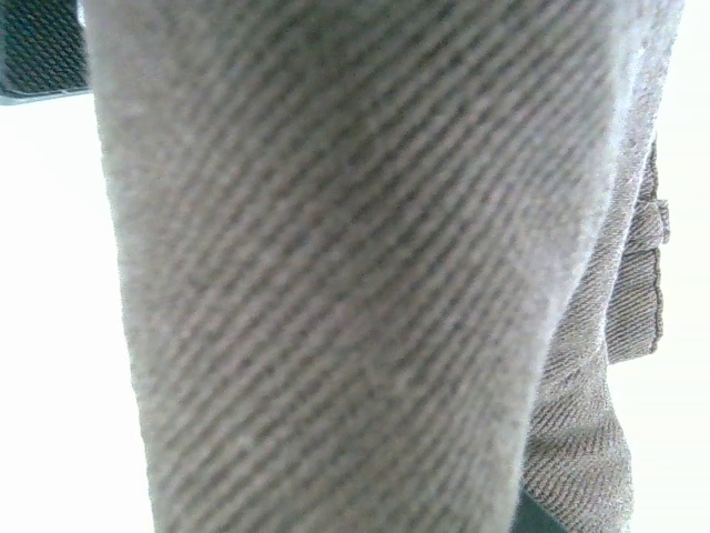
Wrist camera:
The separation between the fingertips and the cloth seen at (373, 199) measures 2.4 inches.
